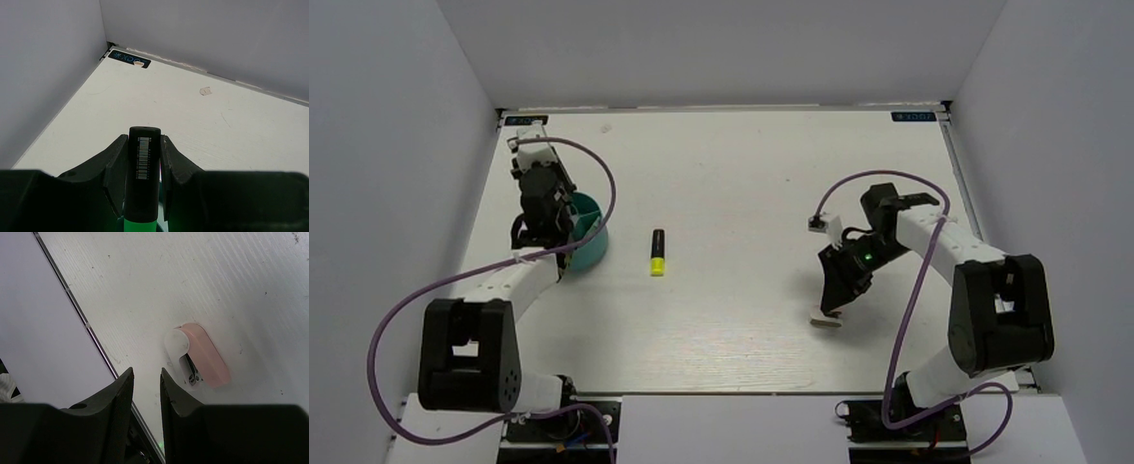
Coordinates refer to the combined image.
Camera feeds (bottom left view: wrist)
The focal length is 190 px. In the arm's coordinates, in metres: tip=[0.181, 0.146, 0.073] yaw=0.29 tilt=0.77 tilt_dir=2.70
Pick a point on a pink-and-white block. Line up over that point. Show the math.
Pink-and-white block: pixel (199, 355)
Going straight down, the gripper lands at: (172, 355)
Gap right in the picture ~ 0.026 m
Gap up in the picture ~ 0.006 m
Picture right, in the arm's axes = (cos(yaw), sin(yaw)) = (cos(0.29), sin(0.29)) = (0.958, 0.286)
Picture up, in the arm's axes = (-sin(yaw), cos(yaw)) = (-0.286, 0.958)
Move = gap right * picture right + gap up * picture up = 0.026 * (0.958, 0.286) + 0.006 * (-0.286, 0.958) = (0.023, 0.013) m
Target = tip + move = (0.181, 0.146) + (0.023, 0.013) = (0.204, 0.159) m
Distance to move = sqrt(0.023**2 + 0.013**2) = 0.026 m
Lined up already (within 0.02 m)? 0.026 >= 0.02, so no
